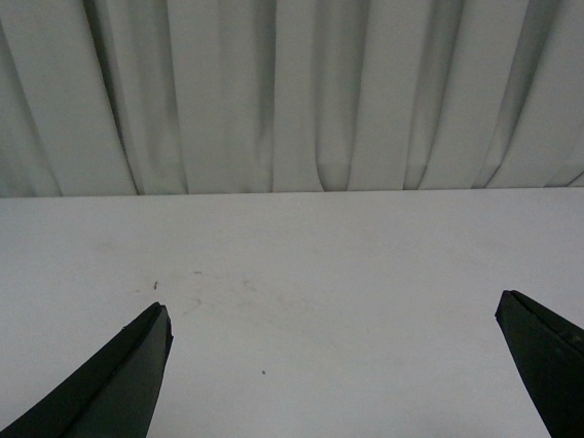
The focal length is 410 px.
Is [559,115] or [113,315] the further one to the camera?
[559,115]

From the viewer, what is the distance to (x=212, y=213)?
66.6 centimetres

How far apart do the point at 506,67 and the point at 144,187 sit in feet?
1.757

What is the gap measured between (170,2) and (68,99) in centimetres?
19.3

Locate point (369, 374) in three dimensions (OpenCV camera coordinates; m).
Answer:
(0.075, 0.150, 0.397)

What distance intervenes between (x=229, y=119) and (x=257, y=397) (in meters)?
0.359

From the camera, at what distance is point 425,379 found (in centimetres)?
39.2

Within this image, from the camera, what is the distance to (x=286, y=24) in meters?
0.494

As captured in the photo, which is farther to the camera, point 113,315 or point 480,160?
point 480,160

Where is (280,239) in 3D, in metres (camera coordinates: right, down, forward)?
(-0.018, 0.030, 0.608)

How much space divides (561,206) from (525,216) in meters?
0.075

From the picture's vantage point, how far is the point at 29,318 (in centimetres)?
46.2

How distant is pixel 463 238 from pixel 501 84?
221 mm

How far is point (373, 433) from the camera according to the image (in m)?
0.346

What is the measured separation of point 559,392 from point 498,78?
55.9 centimetres

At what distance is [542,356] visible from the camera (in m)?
0.086

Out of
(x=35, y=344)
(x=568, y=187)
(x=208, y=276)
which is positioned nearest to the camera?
(x=35, y=344)

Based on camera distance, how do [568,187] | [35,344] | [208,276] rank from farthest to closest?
[568,187] > [208,276] > [35,344]

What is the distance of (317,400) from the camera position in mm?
373

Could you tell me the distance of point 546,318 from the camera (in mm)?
87

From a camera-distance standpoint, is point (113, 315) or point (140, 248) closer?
point (113, 315)

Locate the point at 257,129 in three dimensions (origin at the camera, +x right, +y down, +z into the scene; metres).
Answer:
(-0.049, -0.127, 0.577)

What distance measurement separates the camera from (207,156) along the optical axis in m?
0.584
